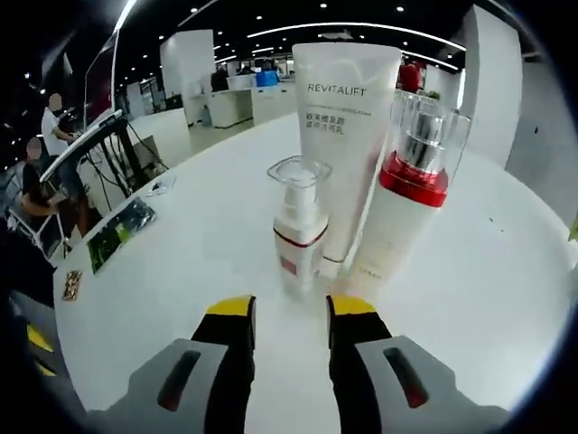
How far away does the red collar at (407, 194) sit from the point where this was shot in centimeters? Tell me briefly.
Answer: 7.7 centimetres from the camera.
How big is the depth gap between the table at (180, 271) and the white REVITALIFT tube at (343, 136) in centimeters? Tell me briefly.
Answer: The table at (180, 271) is 9.3 centimetres farther back.
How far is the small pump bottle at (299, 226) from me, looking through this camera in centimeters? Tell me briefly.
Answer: Close to 10.5 centimetres.
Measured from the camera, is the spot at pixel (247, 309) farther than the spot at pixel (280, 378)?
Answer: No.
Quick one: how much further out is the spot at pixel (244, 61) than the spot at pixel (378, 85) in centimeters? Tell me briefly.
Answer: I'd say 370.3 centimetres.
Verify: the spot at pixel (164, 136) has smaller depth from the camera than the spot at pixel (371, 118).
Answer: No.
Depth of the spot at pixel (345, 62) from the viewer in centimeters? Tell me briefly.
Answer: It's roughly 6.8 centimetres from the lens.
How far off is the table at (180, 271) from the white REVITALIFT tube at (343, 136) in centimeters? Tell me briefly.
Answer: Approximately 20.6 centimetres.
